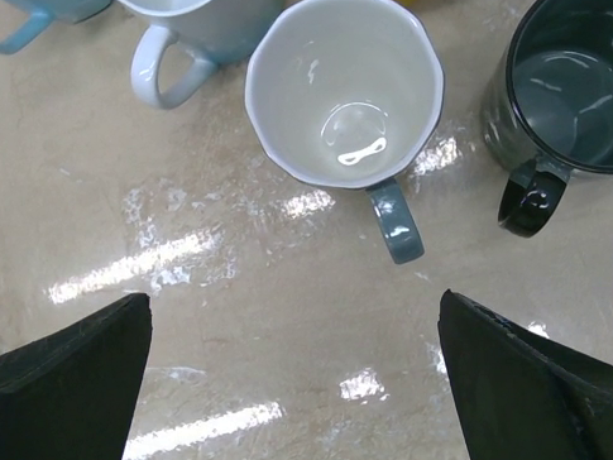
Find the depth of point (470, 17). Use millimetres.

Roughly 309 mm

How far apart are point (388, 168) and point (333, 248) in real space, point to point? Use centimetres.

Roughly 12.0 cm

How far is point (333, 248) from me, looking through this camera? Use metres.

Roughly 0.320 m

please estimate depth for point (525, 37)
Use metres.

Roughly 0.236 m

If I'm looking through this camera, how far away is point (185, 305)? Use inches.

Roughly 13.2 in

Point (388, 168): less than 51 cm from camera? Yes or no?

Yes

